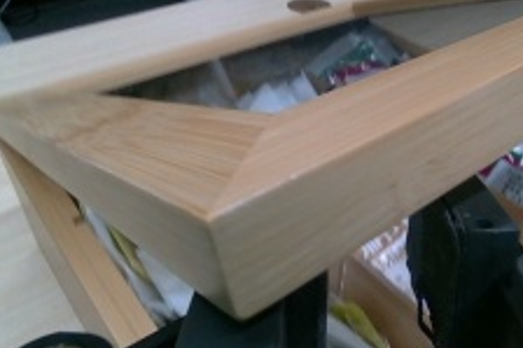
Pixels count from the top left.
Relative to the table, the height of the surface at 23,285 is 0.0 in.
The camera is 8.2 in above the table.
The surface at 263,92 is 2.5 in above the table.
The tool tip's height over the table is 5.3 in.
